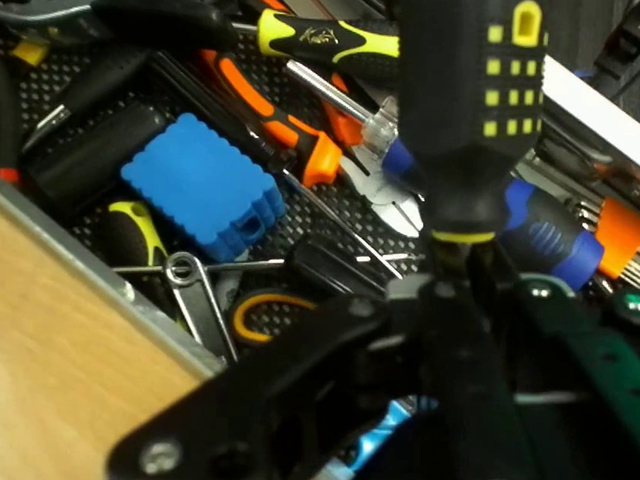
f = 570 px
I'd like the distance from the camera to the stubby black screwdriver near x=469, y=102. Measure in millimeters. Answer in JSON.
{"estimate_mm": 136}
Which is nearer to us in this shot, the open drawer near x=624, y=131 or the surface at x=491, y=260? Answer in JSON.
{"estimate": "surface at x=491, y=260"}
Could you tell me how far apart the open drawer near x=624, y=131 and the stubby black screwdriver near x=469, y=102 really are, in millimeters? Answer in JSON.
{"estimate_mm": 247}
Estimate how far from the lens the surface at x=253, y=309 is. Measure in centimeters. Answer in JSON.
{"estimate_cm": 34.1}
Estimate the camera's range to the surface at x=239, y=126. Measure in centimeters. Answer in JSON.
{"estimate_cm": 36.8}
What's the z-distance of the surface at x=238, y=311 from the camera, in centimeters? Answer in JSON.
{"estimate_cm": 33.4}
